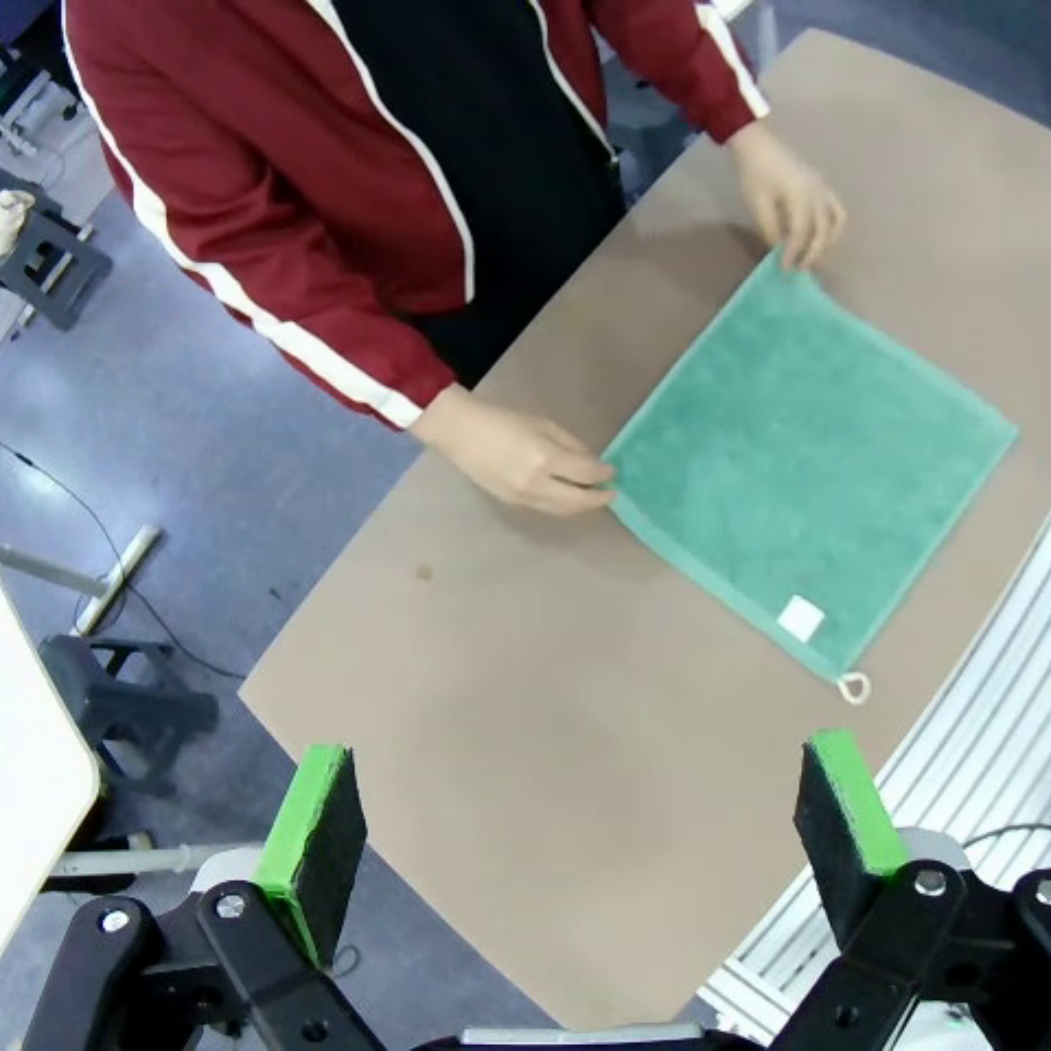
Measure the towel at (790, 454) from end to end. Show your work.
Actual size: about 32.2 cm
Opposite edges: (674, 367), (929, 559)
Size in the image = sqrt((929 - 674)^2 + (559 - 367)^2) = 319 px
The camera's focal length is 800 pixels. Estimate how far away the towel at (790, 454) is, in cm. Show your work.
Depth = focal length * actual size / size in the image = 800 * 32.2 / 319 = 80.8 cm
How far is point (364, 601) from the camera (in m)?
0.87
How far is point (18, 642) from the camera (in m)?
1.01
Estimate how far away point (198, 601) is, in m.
2.01
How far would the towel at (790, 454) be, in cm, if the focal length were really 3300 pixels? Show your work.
Depth = focal length * actual size / size in the image = 3300 * 32.2 / 319 = 333.1 cm
